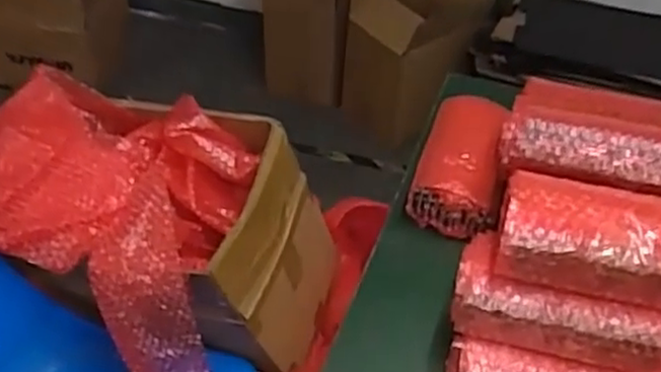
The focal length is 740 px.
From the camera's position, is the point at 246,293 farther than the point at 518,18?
No

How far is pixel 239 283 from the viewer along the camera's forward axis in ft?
3.181

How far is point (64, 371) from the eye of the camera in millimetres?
1067

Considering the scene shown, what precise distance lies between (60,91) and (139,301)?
15.80 inches

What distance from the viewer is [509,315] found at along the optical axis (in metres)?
0.678

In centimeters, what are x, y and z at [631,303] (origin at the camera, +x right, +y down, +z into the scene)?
(27.4, 10.7, 66.6)

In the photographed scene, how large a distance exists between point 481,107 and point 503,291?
34.8 centimetres

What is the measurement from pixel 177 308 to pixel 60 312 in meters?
0.275

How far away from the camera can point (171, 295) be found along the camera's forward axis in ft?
2.978

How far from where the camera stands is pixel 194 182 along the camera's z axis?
1.062 meters

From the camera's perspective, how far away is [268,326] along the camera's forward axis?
1084mm

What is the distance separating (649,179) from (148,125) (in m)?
0.695

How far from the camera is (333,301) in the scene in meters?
1.203

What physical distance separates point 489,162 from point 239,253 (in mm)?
343

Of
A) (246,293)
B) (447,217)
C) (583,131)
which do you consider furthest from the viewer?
(246,293)

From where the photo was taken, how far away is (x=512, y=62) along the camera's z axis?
6.789ft

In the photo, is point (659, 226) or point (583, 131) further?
point (583, 131)

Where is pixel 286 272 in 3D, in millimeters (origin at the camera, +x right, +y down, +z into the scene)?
(-67, 131, 1110)

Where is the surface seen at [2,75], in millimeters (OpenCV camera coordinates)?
(-1118, -375, 2544)

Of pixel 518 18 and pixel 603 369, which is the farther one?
pixel 518 18

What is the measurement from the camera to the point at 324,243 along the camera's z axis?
1.206 metres

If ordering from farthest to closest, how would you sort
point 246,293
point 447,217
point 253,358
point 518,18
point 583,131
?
point 518,18
point 253,358
point 246,293
point 447,217
point 583,131

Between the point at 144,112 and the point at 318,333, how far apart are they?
0.452 m
